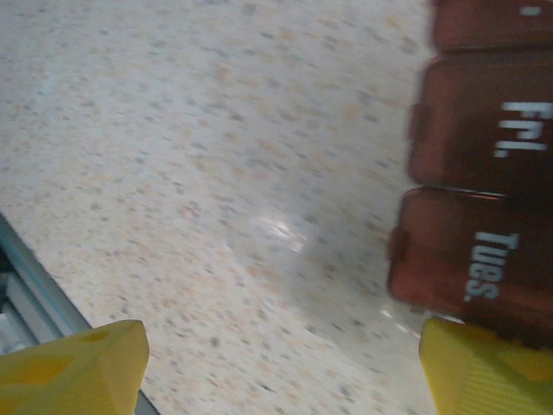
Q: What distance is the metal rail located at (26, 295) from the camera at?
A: 23.5 cm.
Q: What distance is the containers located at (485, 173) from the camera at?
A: 7.9 cm.
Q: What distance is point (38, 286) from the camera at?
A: 22.5 cm.
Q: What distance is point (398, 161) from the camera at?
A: 9.8 cm.
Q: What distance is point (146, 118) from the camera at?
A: 15.1 cm.
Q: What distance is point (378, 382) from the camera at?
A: 10.8 cm.
